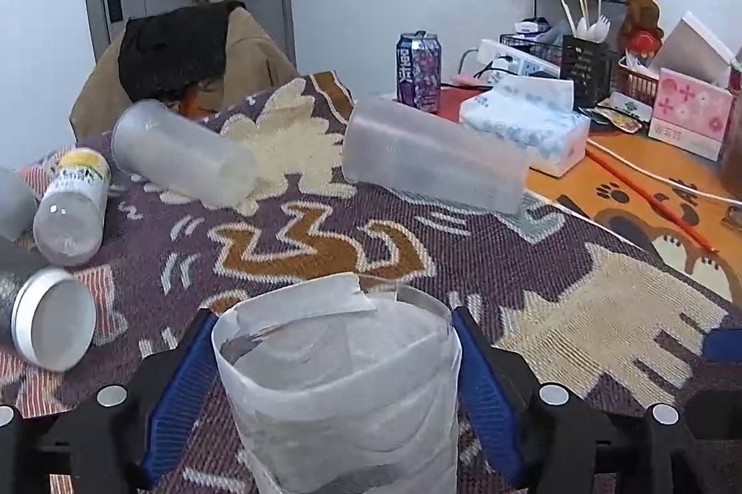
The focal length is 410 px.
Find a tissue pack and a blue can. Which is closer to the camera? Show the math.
Tissue pack: at (534, 120), depth ≈ 40.2 cm
Blue can: at (418, 78), depth ≈ 54.5 cm
Depths: 40.2 < 54.5
Closer: tissue pack
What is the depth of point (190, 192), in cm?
37.9
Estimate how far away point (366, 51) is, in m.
1.416
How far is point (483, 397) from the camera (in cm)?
8.3
